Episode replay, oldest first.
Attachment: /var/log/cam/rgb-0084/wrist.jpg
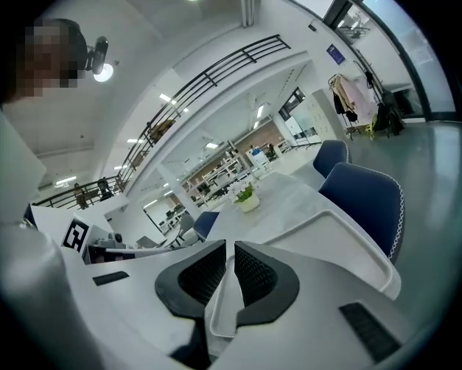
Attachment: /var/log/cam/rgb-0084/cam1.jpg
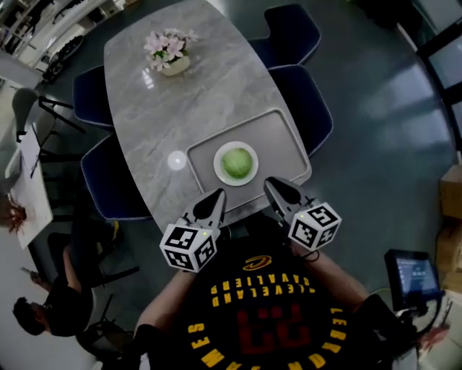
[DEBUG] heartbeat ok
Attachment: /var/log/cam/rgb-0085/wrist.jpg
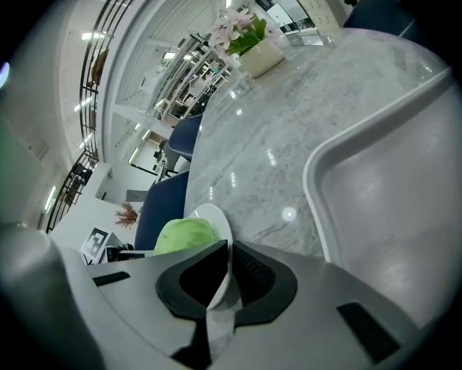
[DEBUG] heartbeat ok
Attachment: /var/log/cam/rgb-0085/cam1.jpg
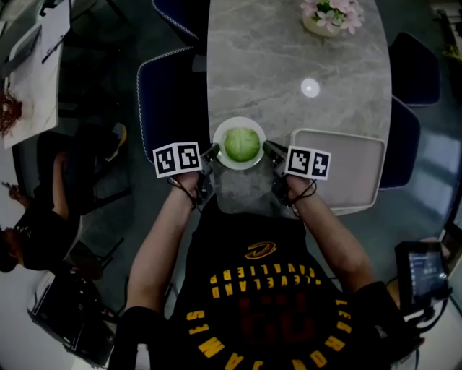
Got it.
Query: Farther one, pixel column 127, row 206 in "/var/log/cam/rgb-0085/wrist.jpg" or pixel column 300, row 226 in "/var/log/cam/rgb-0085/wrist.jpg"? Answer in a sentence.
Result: Checking pixel column 127, row 206 in "/var/log/cam/rgb-0085/wrist.jpg" against pixel column 300, row 226 in "/var/log/cam/rgb-0085/wrist.jpg", the farther from the camera turns out to be pixel column 127, row 206 in "/var/log/cam/rgb-0085/wrist.jpg".
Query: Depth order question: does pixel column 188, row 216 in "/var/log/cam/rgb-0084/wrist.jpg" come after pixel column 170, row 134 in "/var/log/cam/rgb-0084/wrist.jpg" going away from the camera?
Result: Nope.
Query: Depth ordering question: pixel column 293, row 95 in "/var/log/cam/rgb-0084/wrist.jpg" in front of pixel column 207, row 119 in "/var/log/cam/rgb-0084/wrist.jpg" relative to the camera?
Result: Nope.
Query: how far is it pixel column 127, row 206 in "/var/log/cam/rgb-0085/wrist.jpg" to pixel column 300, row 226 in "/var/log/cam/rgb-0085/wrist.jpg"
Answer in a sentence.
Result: The straight-line distance between pixel column 127, row 206 in "/var/log/cam/rgb-0085/wrist.jpg" and pixel column 300, row 226 in "/var/log/cam/rgb-0085/wrist.jpg" is 118 centimetres.
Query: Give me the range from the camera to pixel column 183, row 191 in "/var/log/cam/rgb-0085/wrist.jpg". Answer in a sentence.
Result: Measured from the camera, pixel column 183, row 191 in "/var/log/cam/rgb-0085/wrist.jpg" is 40 centimetres away.
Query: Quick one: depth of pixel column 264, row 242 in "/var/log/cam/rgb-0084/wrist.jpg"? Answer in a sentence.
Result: Pixel column 264, row 242 in "/var/log/cam/rgb-0084/wrist.jpg" has a depth from the camera of 34 centimetres.
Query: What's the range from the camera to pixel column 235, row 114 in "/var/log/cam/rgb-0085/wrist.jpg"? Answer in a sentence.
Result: The camera is separated from pixel column 235, row 114 in "/var/log/cam/rgb-0085/wrist.jpg" by 25 centimetres.
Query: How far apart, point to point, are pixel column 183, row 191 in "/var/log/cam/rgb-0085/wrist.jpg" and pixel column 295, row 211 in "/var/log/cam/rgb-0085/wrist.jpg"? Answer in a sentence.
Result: A straight line from pixel column 183, row 191 in "/var/log/cam/rgb-0085/wrist.jpg" to pixel column 295, row 211 in "/var/log/cam/rgb-0085/wrist.jpg" would be 39 centimetres long.
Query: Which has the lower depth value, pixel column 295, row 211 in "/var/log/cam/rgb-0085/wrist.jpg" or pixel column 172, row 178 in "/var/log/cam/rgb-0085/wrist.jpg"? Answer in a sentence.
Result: When pixel column 295, row 211 in "/var/log/cam/rgb-0085/wrist.jpg" and pixel column 172, row 178 in "/var/log/cam/rgb-0085/wrist.jpg" are compared by distance to the camera, the closer is pixel column 295, row 211 in "/var/log/cam/rgb-0085/wrist.jpg".
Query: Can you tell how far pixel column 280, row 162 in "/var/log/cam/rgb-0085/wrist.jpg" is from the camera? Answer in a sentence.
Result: The distance from the camera to pixel column 280, row 162 in "/var/log/cam/rgb-0085/wrist.jpg" comes out to 12 centimetres.
